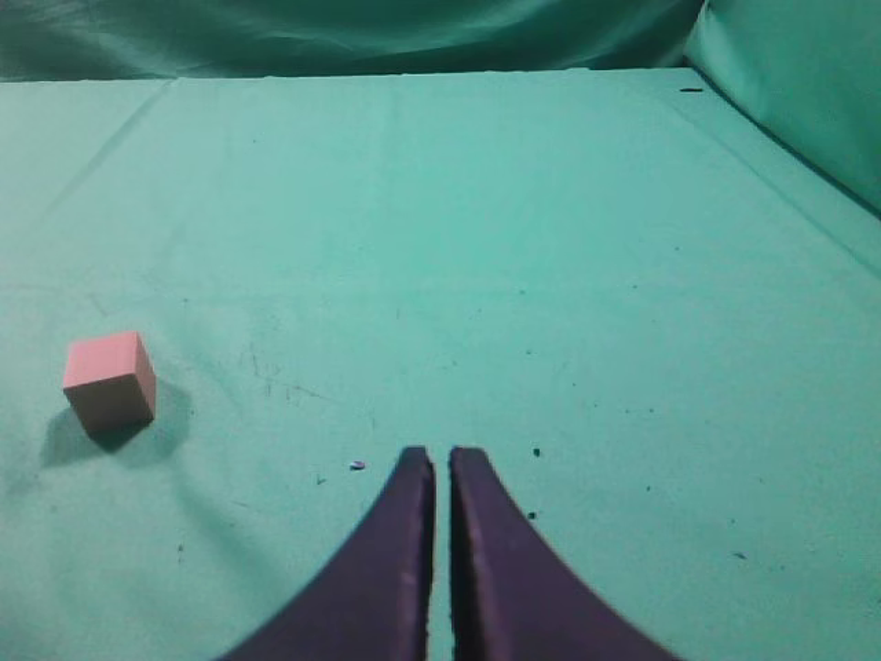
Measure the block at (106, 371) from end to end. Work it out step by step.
Real size ≈ 4.2 cm
Edge pixels: (99, 338), (119, 428)
Size in the image = √((119 − 99)² + (428 − 338)²) = 92 px
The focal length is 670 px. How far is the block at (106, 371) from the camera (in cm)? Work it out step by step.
Distance = focal length × real size ÷ size in the image = 670 × 4.2 ÷ 92 = 30.6 cm
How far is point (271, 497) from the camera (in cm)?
27.6
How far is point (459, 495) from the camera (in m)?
0.099
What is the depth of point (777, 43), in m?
0.530
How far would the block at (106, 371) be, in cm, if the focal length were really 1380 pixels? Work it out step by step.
Distance = focal length × real size ÷ size in the image = 1380 × 4.2 ÷ 92 = 63.0 cm
